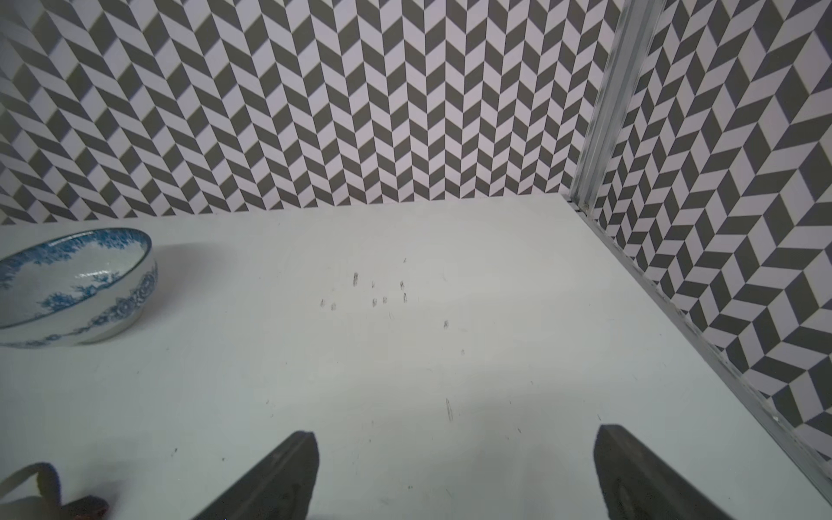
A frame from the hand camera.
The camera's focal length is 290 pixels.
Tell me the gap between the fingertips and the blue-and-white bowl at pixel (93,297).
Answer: 294 mm
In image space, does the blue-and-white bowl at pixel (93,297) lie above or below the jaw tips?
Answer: above
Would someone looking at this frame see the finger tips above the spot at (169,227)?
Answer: no
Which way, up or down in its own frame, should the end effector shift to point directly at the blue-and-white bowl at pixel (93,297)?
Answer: down
